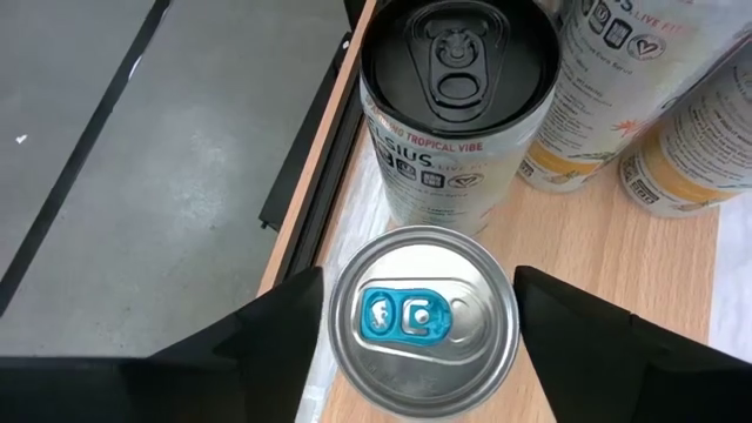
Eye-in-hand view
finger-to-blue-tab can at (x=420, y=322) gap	12 mm
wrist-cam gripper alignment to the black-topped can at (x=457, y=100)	right by 10 mm; up by 50 mm
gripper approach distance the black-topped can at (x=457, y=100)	8 mm
